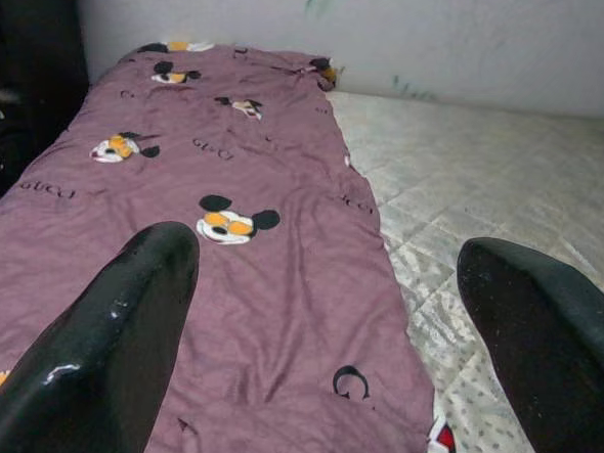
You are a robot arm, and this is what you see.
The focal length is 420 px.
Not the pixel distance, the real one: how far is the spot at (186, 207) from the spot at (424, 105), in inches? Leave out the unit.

37.7

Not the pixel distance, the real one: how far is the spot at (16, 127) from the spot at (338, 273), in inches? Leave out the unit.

36.0

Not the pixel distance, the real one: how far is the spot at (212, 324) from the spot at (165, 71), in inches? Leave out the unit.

34.3

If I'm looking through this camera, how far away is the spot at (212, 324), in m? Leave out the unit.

0.511

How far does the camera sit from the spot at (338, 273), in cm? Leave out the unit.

60.6

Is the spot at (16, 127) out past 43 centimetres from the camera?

yes

